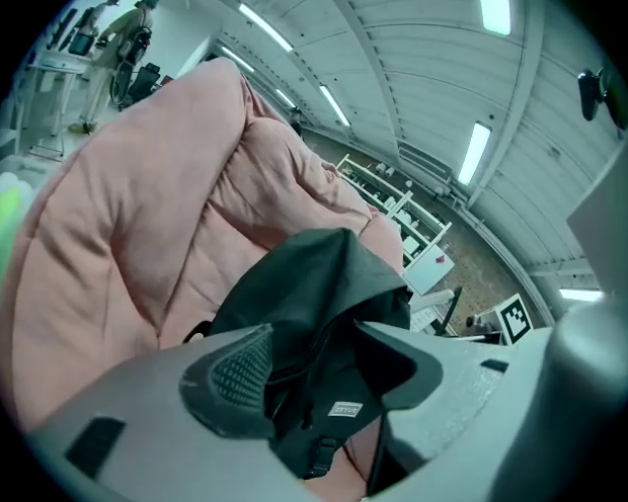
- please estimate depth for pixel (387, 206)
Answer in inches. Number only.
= 120.6
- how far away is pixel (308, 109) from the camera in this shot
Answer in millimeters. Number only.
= 4065
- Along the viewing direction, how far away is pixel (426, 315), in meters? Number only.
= 2.401
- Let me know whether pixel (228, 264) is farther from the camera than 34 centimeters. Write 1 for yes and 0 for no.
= 0
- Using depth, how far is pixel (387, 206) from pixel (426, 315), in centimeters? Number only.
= 235.7
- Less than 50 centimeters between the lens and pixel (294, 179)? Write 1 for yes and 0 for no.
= 1
